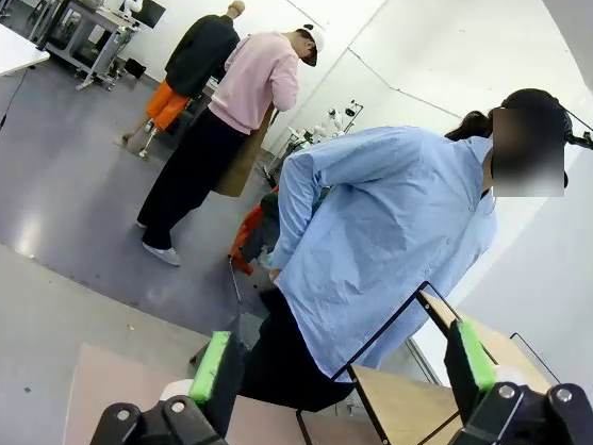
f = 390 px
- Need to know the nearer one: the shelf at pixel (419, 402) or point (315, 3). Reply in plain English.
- The shelf at pixel (419, 402).
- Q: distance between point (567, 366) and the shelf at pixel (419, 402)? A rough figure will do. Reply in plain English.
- That's roughly 3.2 meters.
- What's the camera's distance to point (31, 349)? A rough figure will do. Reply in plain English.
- 1.2 meters, roughly.
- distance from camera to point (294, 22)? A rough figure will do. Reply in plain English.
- Depth: 5.6 meters.
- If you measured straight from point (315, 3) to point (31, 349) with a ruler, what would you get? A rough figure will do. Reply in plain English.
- It's about 6.0 meters.
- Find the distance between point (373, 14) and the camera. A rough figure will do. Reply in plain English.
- Approximately 5.6 meters.
